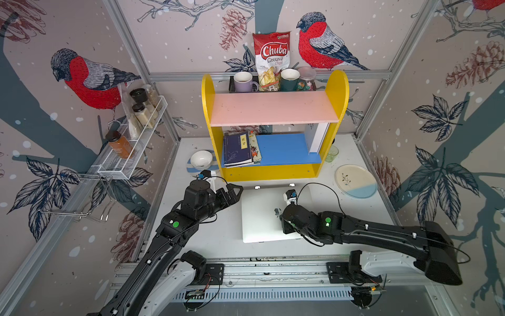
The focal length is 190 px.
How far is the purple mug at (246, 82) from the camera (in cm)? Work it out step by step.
Edges: (234, 82), (257, 82)
True size ≈ 10.1 cm
Size in pixels = 257 − 234 = 23 px
Depth = focal length × true size ÷ size in pixels = 190 × 10.1 ÷ 23 = 83.4 cm
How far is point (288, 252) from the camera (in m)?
0.81
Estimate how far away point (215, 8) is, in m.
0.77
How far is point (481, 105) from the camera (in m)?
0.59
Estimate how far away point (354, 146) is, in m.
1.20
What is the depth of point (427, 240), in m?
0.43
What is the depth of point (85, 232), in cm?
63.4
